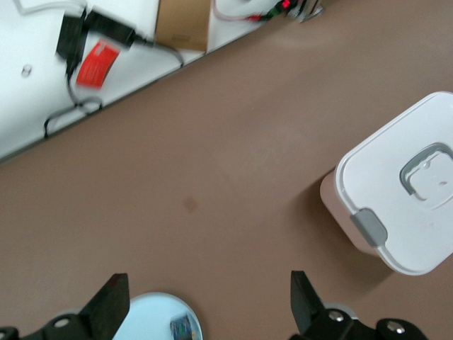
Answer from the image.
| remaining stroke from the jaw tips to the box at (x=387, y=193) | 31.0 cm |
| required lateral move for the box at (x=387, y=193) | right |
